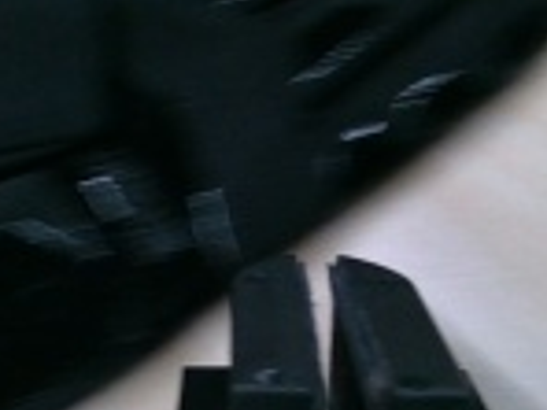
> What's the distance from my viewpoint to the spot at pixel (293,42), in cm? No need to be exact.
15 cm.
> What's the distance from my viewpoint to the spot at pixel (168,219), in cm? No need to be exact.
12 cm.
> What's the distance from my viewpoint to the spot at pixel (153,385), in cm? No need to be exact.
11 cm.
> What's the distance from my viewpoint to the spot at pixel (35,16), in cm? No need to be exact.
16 cm.
> What's the distance from my viewpoint to the spot at pixel (304,164), in cm? No need to be exact.
13 cm.
> What's the distance from my viewpoint to the spot at pixel (112,175), in cm? No need to be exact.
13 cm.
> How far away does the spot at pixel (179,190) sit from the point where this was shot, in cm? No need to be exact.
13 cm.
